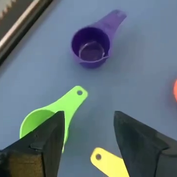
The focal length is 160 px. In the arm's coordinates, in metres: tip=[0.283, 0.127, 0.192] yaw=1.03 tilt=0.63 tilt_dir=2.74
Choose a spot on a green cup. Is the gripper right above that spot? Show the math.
Green cup: at (32, 121)
Spot straight below the gripper: (92, 129)
Offset right in the image ≈ -0.109 m
Offset up in the image ≈ 0.015 m
Image right, in the arm's axes = (cos(yaw), sin(yaw)) = (cos(1.03), sin(1.03)) = (0.515, 0.857)
Image up, in the arm's axes = (-sin(yaw), cos(yaw)) = (-0.857, 0.515)
Move = offset right * image right + offset up * image up = -0.109 * (0.515, 0.857) + 0.015 * (-0.857, 0.515) = (-0.069, -0.086) m
Target = tip + move = (0.283, 0.127) + (-0.069, -0.086) = (0.214, 0.041) m
Distance to move = sqrt((-0.069)^2 + (-0.086)^2) = 0.110 m
Lined up (within 0.02 m)? 0.110 >= 0.02, so no
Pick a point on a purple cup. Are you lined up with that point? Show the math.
Purple cup: at (89, 44)
Spot straight below the gripper: (92, 129)
Offset right in the image ≈ 0.000 m
Offset up in the image ≈ 0.174 m
Image right, in the arm's axes = (cos(yaw), sin(yaw)) = (cos(1.03), sin(1.03)) = (0.515, 0.857)
Image up, in the arm's axes = (-sin(yaw), cos(yaw)) = (-0.857, 0.515)
Move = offset right * image right + offset up * image up = 0.000 * (0.515, 0.857) + 0.174 * (-0.857, 0.515) = (-0.149, 0.090) m
Target = tip + move = (0.283, 0.127) + (-0.149, 0.090) = (0.134, 0.217) m
Distance to move = sqrt((-0.149)^2 + 0.090^2) = 0.174 m
Lined up (within 0.02 m)? 0.174 >= 0.02, so no
